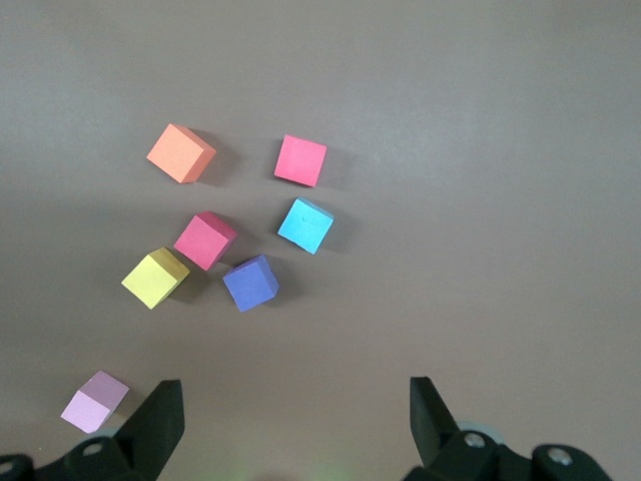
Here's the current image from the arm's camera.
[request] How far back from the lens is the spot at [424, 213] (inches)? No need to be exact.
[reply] I'd estimate 24 inches.
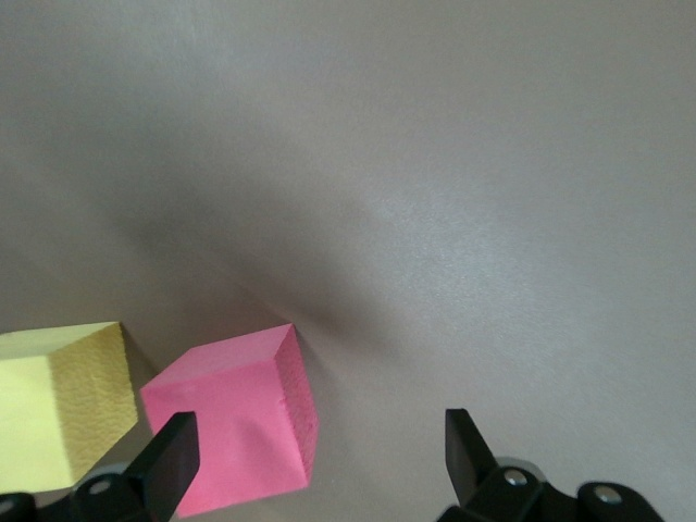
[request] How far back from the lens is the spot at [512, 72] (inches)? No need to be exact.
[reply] I'd estimate 9 inches.
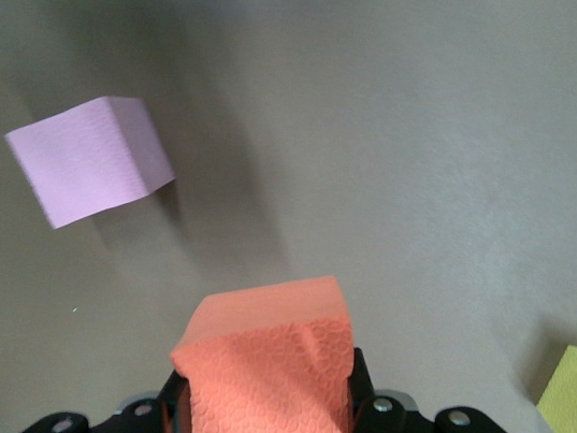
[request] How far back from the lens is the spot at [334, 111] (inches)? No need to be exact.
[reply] I'd estimate 11 inches.
